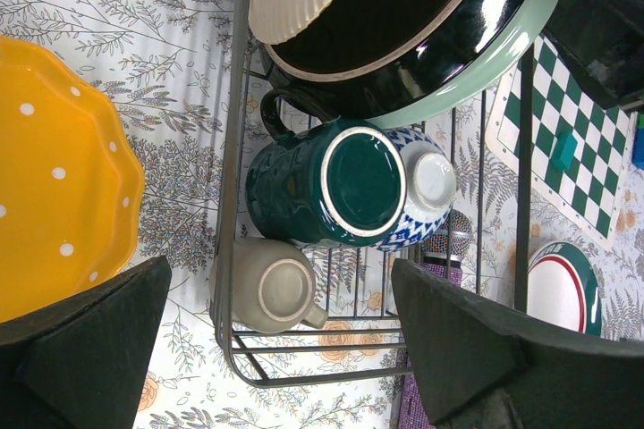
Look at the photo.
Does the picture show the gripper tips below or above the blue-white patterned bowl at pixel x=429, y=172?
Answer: In the picture, the gripper tips are below the blue-white patterned bowl at pixel x=429, y=172.
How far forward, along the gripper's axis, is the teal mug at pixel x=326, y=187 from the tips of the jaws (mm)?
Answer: 78 millimeters along the approach axis.
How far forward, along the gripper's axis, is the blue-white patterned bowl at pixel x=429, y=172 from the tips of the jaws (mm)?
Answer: 148 millimeters along the approach axis.
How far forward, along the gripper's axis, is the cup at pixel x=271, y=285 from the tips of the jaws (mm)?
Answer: 42 millimeters along the approach axis.
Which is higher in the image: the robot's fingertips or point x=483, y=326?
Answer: In the image, the robot's fingertips appear higher than point x=483, y=326.
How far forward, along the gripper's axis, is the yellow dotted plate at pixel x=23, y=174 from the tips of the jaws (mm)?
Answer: 95 millimeters along the approach axis.
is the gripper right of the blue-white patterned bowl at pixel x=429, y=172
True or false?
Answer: false
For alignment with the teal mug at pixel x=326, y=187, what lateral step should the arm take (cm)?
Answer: Around 3 centimeters right.
